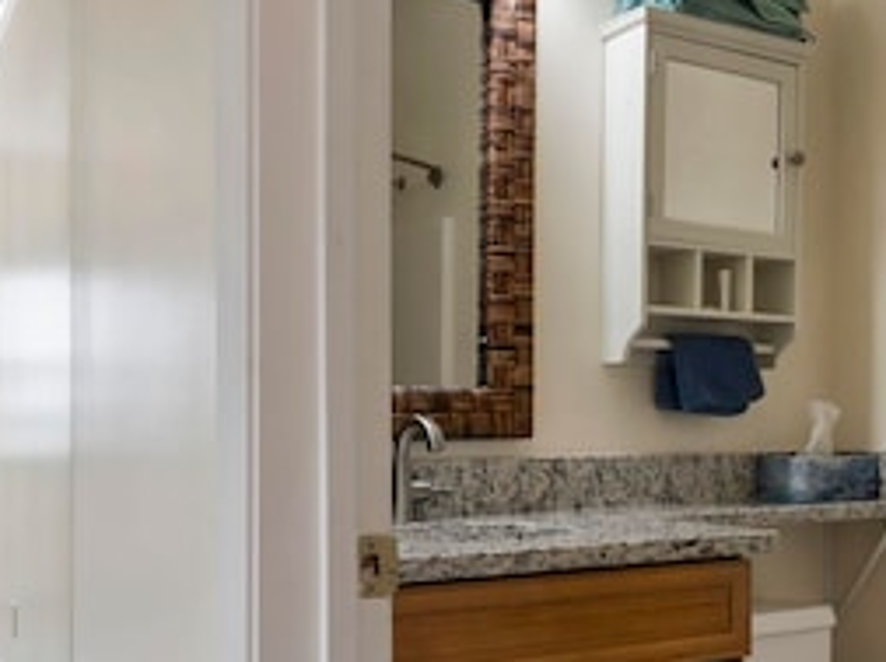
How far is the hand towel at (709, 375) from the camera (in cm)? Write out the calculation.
Edges: (653, 380), (763, 380)
Real size ≈ 23.0 cm
Apparent size = 763 − 653 = 110 px
Focal length ≈ 1050 px
Distance from the camera = focal length × real size ÷ apparent size = 1050 × 23.0 ÷ 110 = 219.5 cm
